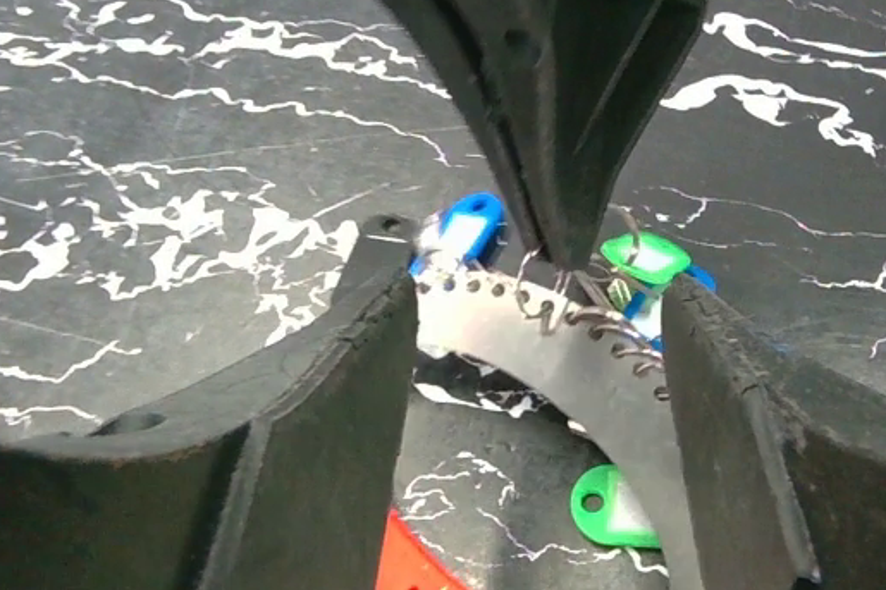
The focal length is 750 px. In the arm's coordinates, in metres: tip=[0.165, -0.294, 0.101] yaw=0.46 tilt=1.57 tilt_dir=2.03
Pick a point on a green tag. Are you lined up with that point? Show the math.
Green tag: at (609, 518)
Going straight down, the gripper lands at: (559, 449)
Error right in the image ≈ 0.013 m
Error up in the image ≈ -0.021 m
Image right, in the arm's axes = (cos(yaw), sin(yaw)) = (cos(0.46), sin(0.46)) = (0.896, 0.444)
Image up, in the arm's axes = (-sin(yaw), cos(yaw)) = (-0.444, 0.896)
Move = error right * image right + error up * image up = 0.013 * (0.896, 0.444) + (-0.021) * (-0.444, 0.896) = (0.021, -0.013) m
New position = tip + move = (0.165, -0.294) + (0.021, -0.013) = (0.186, -0.307) m
Distance to move = sqrt(0.021^2 + (-0.013)^2) = 0.025 m
Lined up (within 0.02 m)? 0.025 >= 0.02, so no
